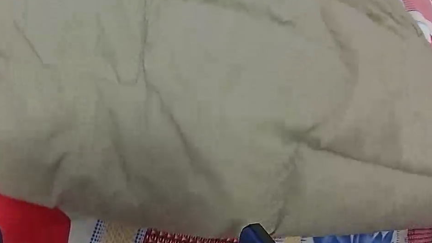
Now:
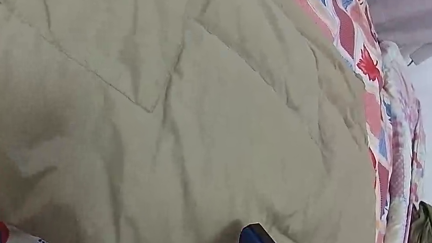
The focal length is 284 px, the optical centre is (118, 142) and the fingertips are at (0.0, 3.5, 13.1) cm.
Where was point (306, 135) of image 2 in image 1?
[312, 44]
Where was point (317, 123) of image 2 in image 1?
[326, 28]
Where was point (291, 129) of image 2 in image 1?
[288, 46]
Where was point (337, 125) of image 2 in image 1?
[355, 23]
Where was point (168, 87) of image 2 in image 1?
[143, 59]
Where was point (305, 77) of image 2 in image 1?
out of view
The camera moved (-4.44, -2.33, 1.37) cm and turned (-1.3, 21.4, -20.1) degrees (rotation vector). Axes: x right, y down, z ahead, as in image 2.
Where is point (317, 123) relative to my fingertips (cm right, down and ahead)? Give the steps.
Same point in image 1: (326, 28)
Lens distortion: too large to triangulate
Estimated depth ≈ 15.6 cm
Right of the camera ≈ 13.3 cm
Down from the camera ≈ -1.3 cm
From the fingertips = (right, down, depth) - fingertips = (13.3, -1.3, 15.6) - (0.0, 3.5, 13.1) = (13.3, -4.8, 2.5) cm
Between the fingers? no
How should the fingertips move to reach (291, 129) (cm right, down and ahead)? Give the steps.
Same point in image 1: (288, 46)
Lens distortion: noticeable, but triangulation still works here
With the camera's turn undone = (288, 46) rotated by (1.3, -21.4, 20.1) degrees = (187, 92)
Disparity in x = 187 - 291 = -104 px
Pixels from centre = 187 - 118 = 69 px
Depth = (focal length × move right - pixels from centre × move ahead) / disparity = (284 × (-4.44) - 69 × 1.37) / (-104) = (-1260.96 - 94.53) / (-104) = -1355.49 / (-104) = 13.0 cm
Right of the camera ≈ 9.1 cm
Down from the camera ≈ -0.7 cm
From the fingertips = (right, down, depth) - fingertips = (9.1, -0.7, 13.0) - (0.0, 3.5, 13.1) = (9.1, -4.2, -0.1) cm
Between the fingers? no
